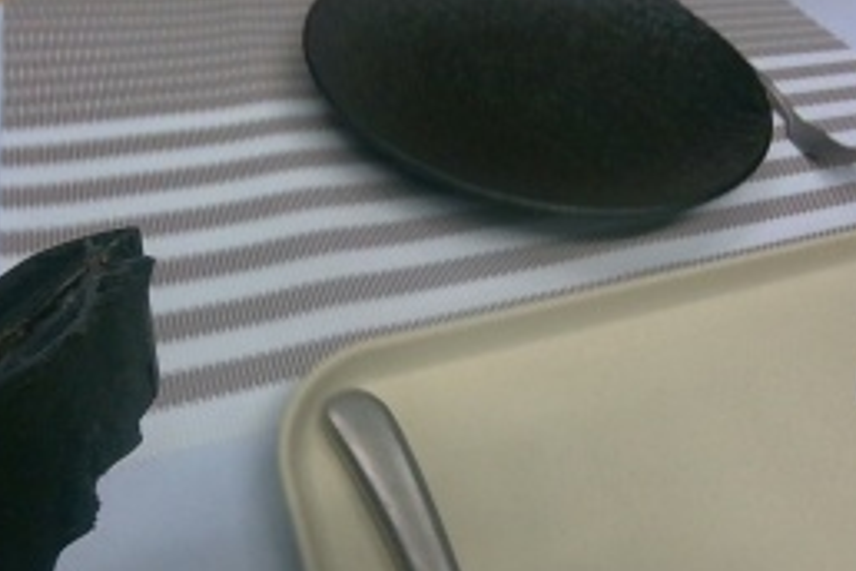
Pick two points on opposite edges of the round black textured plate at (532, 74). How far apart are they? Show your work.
Real span ≈ 20.2 cm
Edge pixels: (306, 23), (766, 139)
Span in pixels = √((766 - 306)² + (139 - 23)²) = 474 px
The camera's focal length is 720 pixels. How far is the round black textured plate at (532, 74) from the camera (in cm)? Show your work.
Distance from the camera = focal length · real span / span in pixels = 720 · 20.2 / 474 = 30.7 cm
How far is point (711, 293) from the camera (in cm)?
25.6
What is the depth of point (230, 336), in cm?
22.0
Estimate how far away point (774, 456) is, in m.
0.22
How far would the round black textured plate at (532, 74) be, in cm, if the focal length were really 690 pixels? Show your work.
Distance from the camera = focal length · real span / span in pixels = 690 · 20.2 / 474 = 29.4 cm
